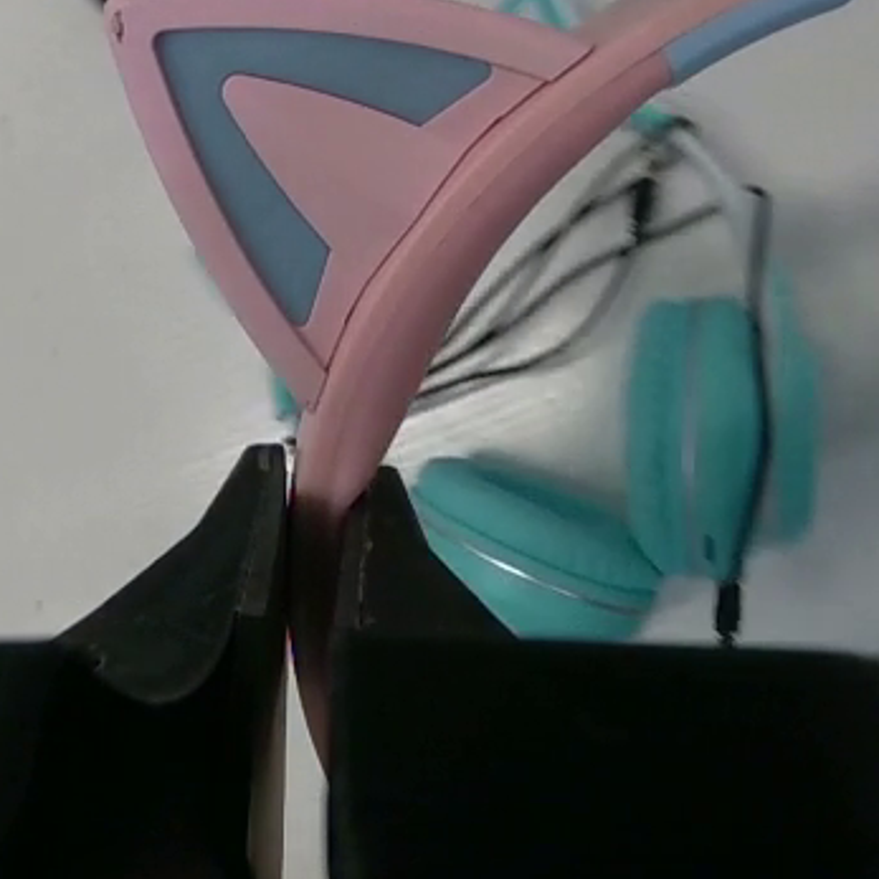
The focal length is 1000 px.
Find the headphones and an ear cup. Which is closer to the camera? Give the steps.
Headphones: at (353, 140), depth ≈ 12.1 cm
Ear cup: at (550, 561), depth ≈ 29.3 cm
Compare the depths: 12.1 < 29.3
Closer: headphones
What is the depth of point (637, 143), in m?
0.351
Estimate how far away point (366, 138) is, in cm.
12.1
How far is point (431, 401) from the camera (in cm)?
38.2
